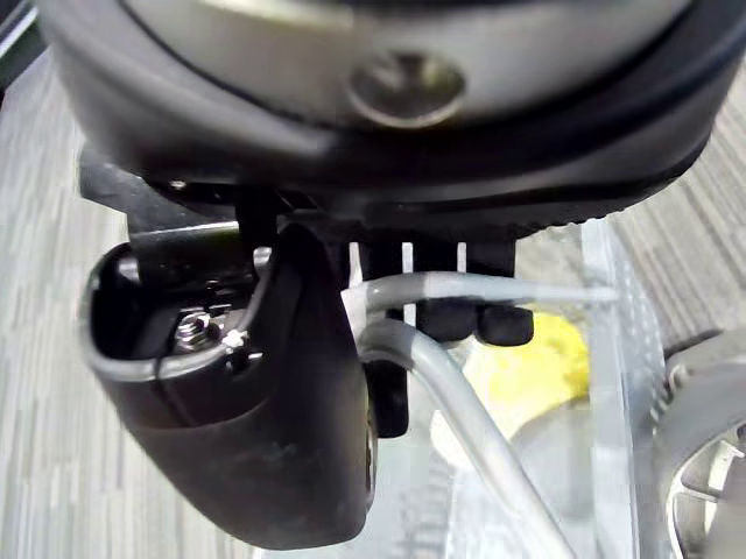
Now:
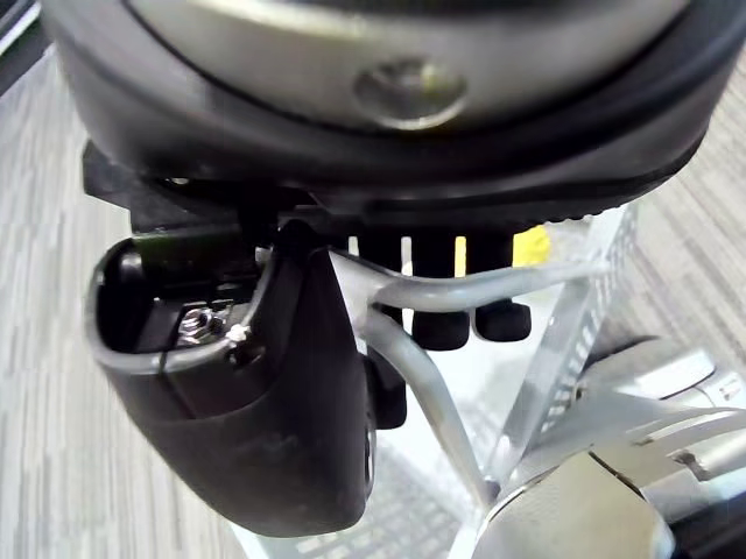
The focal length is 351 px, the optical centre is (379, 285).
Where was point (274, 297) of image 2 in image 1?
on the gripper
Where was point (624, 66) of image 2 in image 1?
on the gripper
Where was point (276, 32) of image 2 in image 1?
moved
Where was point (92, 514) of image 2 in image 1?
[53, 451]
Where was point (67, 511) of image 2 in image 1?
[36, 448]
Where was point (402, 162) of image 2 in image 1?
on the gripper
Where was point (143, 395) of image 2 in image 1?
on the gripper
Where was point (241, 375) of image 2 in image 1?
on the gripper
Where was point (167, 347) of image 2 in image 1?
on the gripper
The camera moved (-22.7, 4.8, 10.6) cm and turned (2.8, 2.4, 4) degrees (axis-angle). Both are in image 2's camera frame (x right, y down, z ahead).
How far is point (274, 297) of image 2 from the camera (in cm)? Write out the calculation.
Match in image 1: it moves with the camera, so can't triangulate
Depth by eye ≈ 5.4 cm
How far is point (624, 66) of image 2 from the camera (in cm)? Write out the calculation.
Match in image 1: it moves with the camera, so can't triangulate
Depth by eye ≈ 4.9 cm
